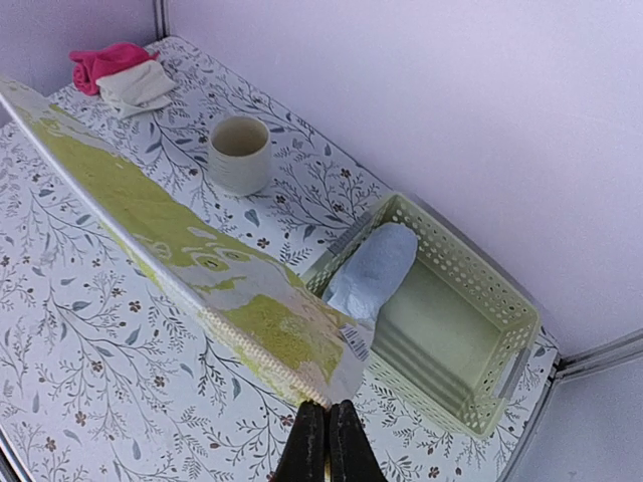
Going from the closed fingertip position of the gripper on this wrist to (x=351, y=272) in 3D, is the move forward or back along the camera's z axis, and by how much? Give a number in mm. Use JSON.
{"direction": "forward", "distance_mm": 323}

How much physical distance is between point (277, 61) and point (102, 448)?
65.9 cm

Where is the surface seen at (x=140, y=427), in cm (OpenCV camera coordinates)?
(-21.9, 22.6, 32.7)

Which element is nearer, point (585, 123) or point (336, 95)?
point (585, 123)

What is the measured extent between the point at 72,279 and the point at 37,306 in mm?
70

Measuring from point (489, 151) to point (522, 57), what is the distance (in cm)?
13.7

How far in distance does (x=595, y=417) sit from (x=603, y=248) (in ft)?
0.85

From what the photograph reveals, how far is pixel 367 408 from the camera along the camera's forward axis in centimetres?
39.5

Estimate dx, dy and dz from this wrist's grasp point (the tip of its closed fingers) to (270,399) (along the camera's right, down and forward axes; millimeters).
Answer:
(-65, 142, 287)

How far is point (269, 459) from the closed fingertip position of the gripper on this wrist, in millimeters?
330

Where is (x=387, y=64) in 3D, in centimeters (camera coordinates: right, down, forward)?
(8.9, -24.3, 43.1)

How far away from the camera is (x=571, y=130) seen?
0.31 m

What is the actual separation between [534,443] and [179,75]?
3.141ft

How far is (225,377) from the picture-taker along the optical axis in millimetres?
382

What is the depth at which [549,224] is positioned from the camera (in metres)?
0.40

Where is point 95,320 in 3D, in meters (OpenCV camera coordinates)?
(-0.301, 0.109, 0.376)

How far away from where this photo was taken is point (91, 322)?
37.2 cm

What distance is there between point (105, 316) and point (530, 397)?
2.089 ft

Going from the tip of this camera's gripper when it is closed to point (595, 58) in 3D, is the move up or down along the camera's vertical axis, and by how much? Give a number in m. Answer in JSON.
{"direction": "up", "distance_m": 0.239}

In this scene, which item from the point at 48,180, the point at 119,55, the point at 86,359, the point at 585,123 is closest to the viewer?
the point at 585,123

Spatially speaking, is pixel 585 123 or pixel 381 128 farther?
pixel 381 128

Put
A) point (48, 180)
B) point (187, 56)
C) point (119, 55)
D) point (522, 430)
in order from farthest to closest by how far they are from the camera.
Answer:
1. point (187, 56)
2. point (119, 55)
3. point (48, 180)
4. point (522, 430)

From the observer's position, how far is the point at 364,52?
1.448ft

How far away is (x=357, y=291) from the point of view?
0.41 meters

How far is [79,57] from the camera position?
51.4 cm

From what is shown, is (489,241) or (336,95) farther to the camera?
(336,95)

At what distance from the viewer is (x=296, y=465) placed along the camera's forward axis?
0.06m
